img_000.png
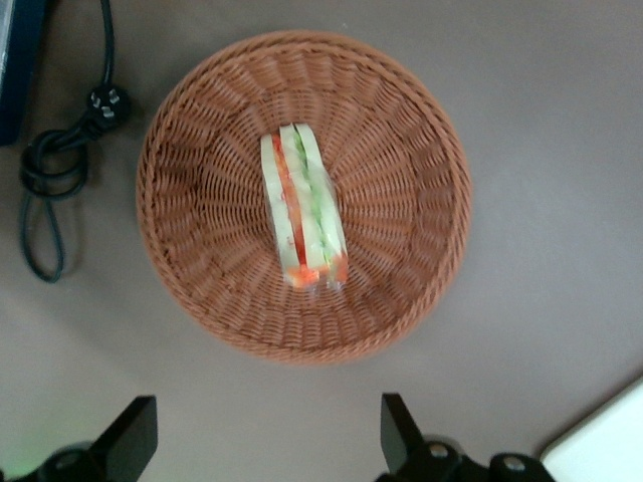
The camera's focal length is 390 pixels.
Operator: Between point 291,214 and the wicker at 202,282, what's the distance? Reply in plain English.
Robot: The distance separating point 291,214 and the wicker at 202,282 is roughly 5.7 inches.
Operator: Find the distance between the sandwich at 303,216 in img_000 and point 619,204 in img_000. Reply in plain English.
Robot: The segment joining the sandwich at 303,216 in img_000 and point 619,204 in img_000 has a length of 12.2 inches.
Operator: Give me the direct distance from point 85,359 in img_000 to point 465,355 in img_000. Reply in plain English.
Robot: Taking depth into account, point 85,359 in img_000 and point 465,355 in img_000 are 17.1 inches apart.
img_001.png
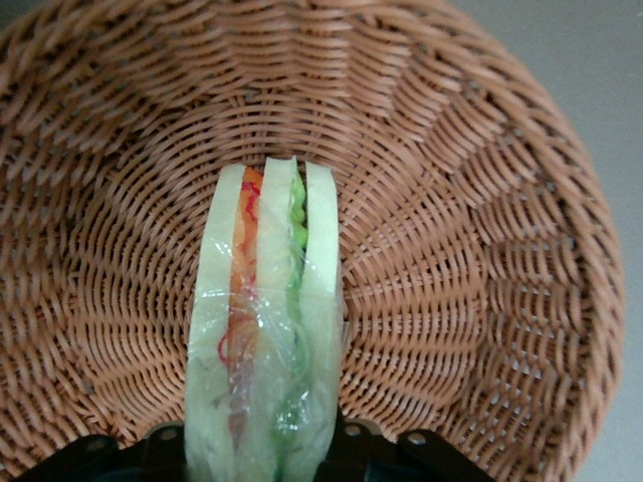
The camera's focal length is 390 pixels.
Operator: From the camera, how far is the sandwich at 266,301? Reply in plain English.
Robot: From the viewpoint of this photo, the sandwich at 266,301 is 4.9 inches away.
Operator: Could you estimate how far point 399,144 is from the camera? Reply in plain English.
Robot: Point 399,144 appears at a camera distance of 6.8 inches.
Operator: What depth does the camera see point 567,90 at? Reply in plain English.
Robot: Seen from the camera, point 567,90 lies at a depth of 7.1 inches.
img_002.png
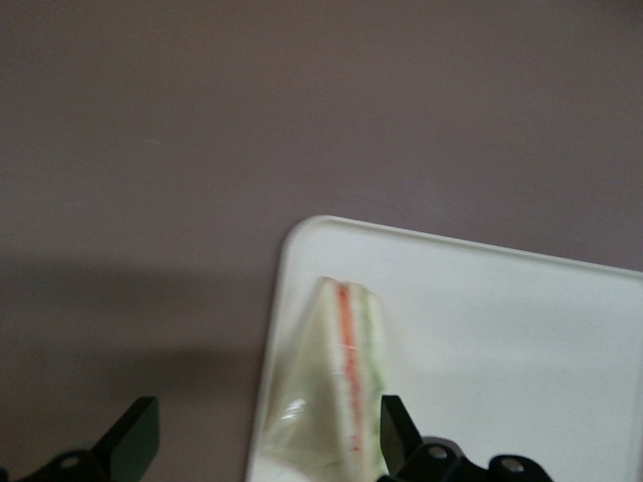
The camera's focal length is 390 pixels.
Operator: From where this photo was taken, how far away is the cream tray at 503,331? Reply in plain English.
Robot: The cream tray at 503,331 is at a depth of 13.8 inches.
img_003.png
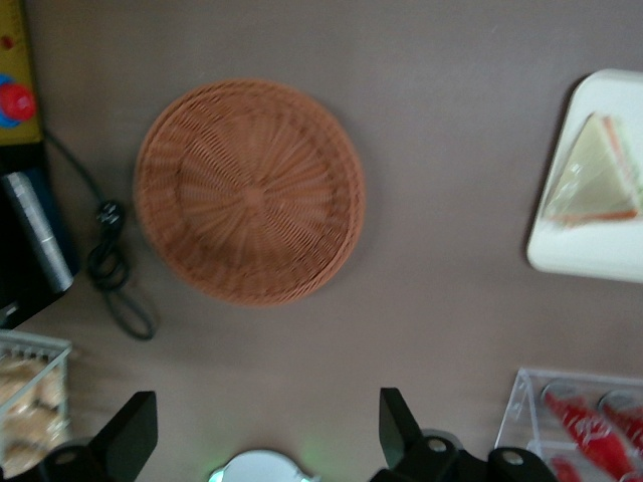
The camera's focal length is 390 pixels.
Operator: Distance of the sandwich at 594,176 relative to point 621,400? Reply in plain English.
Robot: From point 621,400 to the sandwich at 594,176 it is 14.4 inches.
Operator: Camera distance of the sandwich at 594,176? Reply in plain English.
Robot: In this image, the depth of the sandwich at 594,176 is roughly 20.6 inches.
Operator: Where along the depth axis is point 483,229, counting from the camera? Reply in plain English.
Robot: The depth of point 483,229 is 21.8 inches.
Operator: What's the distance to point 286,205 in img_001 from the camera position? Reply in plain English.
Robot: Point 286,205 in img_001 has a depth from the camera of 5.8 inches.
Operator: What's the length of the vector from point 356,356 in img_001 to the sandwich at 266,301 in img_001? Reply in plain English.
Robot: The distance separating point 356,356 in img_001 and the sandwich at 266,301 in img_001 is roughly 3.6 inches.
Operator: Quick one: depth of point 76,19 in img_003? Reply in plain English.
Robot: The camera sees point 76,19 in img_003 at a depth of 19.1 inches.
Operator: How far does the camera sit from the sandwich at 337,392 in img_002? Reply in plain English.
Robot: Seen from the camera, the sandwich at 337,392 in img_002 lies at a depth of 12.2 inches.
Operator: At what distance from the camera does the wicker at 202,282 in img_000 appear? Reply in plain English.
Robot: The distance between the lens and the wicker at 202,282 in img_000 is 15.1 inches.
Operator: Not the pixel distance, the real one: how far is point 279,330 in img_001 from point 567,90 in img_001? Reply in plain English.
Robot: Taking depth into account, point 279,330 in img_001 and point 567,90 in img_001 are 6.7 inches apart.
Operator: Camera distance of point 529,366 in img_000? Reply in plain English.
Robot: Measured from the camera, point 529,366 in img_000 is 16.6 inches away.
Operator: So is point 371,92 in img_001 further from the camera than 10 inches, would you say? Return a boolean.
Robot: False
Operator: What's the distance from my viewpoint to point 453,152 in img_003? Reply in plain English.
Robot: Seen from the camera, point 453,152 in img_003 lies at a depth of 20.5 inches.
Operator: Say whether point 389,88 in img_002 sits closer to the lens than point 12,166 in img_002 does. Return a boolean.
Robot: False
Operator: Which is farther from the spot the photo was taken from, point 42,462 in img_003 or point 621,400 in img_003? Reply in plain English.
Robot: Of point 42,462 in img_003 and point 621,400 in img_003, the one farther from the camera is point 621,400 in img_003.
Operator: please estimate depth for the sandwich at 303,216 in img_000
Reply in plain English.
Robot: The distance from the camera to the sandwich at 303,216 in img_000 is 11.4 inches.
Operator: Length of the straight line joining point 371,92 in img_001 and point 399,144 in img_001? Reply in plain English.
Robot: Point 371,92 in img_001 and point 399,144 in img_001 are 1.0 inches apart.
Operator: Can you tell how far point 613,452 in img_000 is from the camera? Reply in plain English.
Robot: Along the camera's viewing axis, point 613,452 in img_000 is 17.2 inches out.
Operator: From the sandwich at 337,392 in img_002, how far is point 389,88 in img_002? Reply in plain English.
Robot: The estimated distance from point 389,88 in img_002 to the sandwich at 337,392 in img_002 is 10.1 inches.
